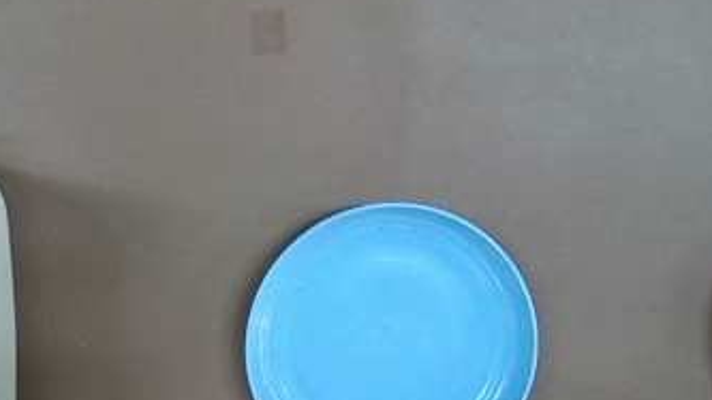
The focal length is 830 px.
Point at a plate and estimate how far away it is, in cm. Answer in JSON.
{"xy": [392, 321], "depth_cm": 57.3}
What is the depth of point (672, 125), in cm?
57.0
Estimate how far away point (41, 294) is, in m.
0.576
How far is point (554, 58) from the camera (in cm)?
56.5
